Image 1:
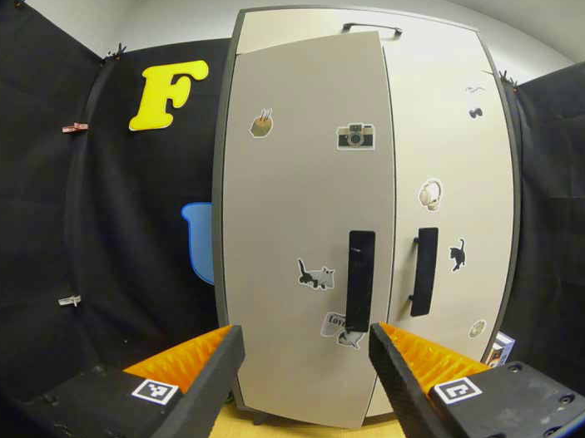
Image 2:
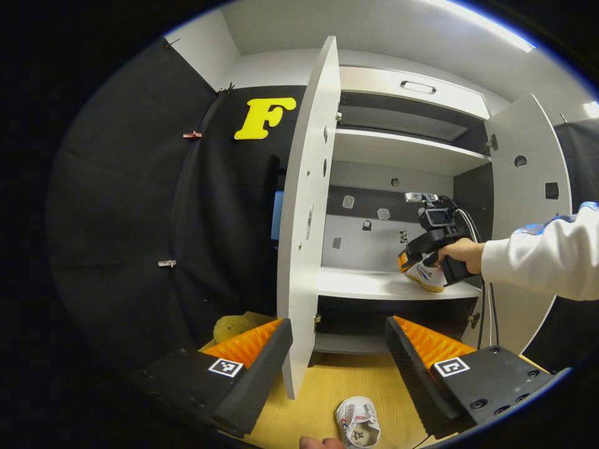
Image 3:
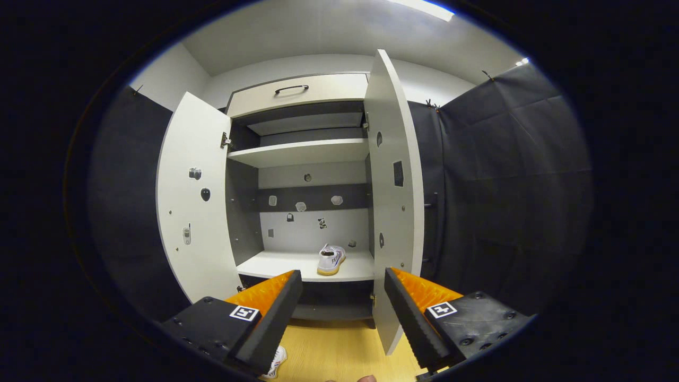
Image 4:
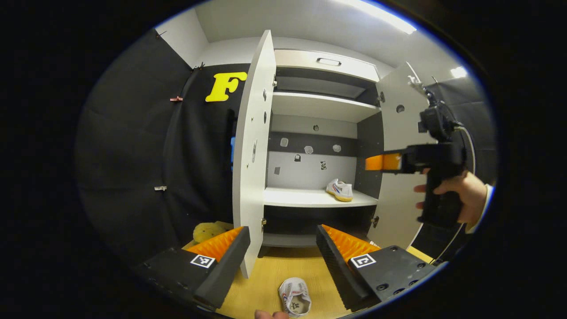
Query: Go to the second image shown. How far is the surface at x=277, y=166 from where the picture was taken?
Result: 32.2 inches
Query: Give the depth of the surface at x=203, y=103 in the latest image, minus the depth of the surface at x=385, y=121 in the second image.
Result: 8.3 inches
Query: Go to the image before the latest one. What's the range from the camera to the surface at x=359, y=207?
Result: 29.0 inches
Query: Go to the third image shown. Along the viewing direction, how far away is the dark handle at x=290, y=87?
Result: 17.4 inches
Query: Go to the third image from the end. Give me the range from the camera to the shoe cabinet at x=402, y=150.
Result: 19.2 inches
